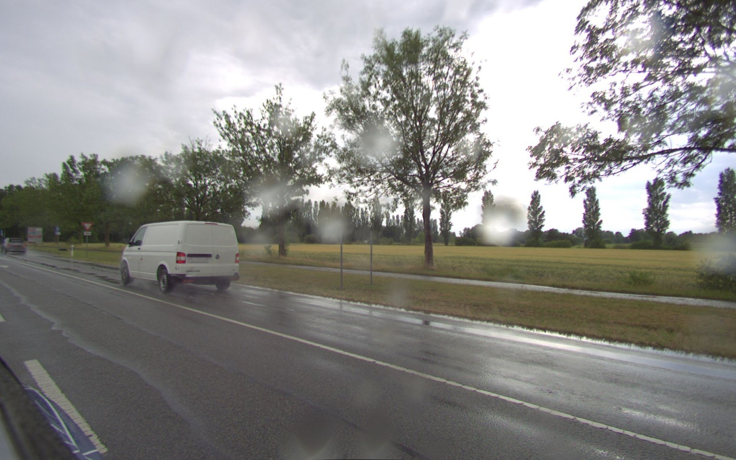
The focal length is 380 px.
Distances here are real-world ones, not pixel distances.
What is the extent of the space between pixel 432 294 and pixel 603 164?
6808 millimetres

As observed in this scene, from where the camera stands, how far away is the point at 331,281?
1496 cm

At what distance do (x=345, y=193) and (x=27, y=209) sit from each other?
77.8 m

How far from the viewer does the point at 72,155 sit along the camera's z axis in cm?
5319

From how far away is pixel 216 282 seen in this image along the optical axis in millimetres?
9278

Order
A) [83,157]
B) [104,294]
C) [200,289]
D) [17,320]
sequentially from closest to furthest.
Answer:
[17,320] < [200,289] < [104,294] < [83,157]

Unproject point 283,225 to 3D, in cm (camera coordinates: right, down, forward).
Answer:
(-591, -22, 2877)

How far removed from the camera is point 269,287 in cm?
1256

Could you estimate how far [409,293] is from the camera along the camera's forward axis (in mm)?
11986

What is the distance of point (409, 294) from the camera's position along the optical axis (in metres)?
11.8

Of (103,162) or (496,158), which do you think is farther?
(103,162)

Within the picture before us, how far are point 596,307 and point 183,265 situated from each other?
33.1 feet

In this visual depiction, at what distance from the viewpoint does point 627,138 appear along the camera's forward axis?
1272 cm

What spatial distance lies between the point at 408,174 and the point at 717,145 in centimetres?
1137

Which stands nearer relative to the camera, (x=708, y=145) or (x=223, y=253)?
(x=223, y=253)

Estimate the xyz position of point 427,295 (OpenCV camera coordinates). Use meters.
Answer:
(1.99, 1.97, 11.59)

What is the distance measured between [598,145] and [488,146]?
5158 mm

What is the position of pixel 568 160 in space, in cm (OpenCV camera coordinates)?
(659, -214, 1225)

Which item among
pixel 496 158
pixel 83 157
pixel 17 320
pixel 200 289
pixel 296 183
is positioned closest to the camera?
pixel 17 320

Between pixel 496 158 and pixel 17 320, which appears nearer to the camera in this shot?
pixel 17 320

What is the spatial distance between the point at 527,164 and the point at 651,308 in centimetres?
756

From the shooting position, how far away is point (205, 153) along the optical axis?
36.8 metres

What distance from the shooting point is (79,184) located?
5479 cm
